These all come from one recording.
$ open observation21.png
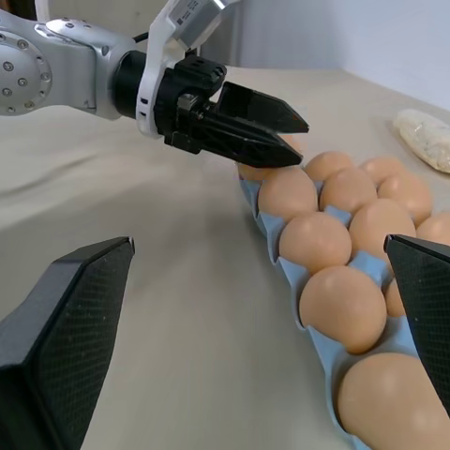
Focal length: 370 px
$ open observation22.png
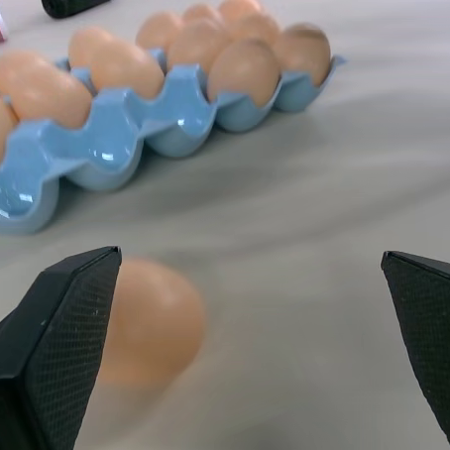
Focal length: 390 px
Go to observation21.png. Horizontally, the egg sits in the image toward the right.
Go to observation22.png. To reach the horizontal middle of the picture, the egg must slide left.
